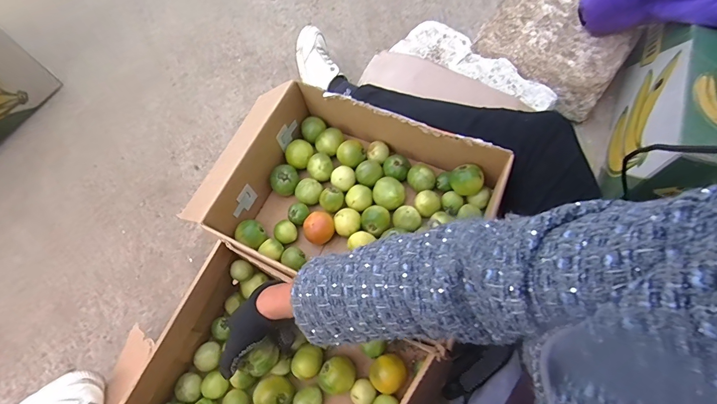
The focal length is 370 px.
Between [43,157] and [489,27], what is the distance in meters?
0.972

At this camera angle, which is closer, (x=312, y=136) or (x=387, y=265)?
(x=387, y=265)

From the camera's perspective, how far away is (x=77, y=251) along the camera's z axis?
70.1cm

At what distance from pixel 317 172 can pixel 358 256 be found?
0.868 feet

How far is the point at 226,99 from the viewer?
2.706 feet

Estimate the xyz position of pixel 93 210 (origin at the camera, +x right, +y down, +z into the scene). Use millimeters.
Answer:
(-517, 17, 729)

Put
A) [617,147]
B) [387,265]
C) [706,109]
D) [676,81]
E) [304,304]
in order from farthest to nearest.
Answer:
[617,147]
[676,81]
[706,109]
[304,304]
[387,265]

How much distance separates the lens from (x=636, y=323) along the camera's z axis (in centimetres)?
19.3

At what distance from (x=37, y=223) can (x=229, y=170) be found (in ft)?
1.579

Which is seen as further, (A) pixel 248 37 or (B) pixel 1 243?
(A) pixel 248 37

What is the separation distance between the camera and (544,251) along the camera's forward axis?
0.266 m

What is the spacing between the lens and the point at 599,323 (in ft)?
0.689

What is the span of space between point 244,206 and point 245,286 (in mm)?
122

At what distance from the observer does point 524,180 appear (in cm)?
51.9

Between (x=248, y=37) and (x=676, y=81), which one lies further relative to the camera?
(x=248, y=37)

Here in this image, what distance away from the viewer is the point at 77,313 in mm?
663

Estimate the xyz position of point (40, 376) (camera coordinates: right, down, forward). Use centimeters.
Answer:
(-53.4, 29.2, 62.7)

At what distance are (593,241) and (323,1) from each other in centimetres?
90.4

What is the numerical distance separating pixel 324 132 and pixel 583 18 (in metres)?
0.523

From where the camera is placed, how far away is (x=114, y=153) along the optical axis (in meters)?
0.780

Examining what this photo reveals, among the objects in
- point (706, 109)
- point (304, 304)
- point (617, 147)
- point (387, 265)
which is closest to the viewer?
point (387, 265)

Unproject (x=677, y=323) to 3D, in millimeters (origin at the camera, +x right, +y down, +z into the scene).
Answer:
(152, 58, 178)

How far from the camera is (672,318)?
179 millimetres
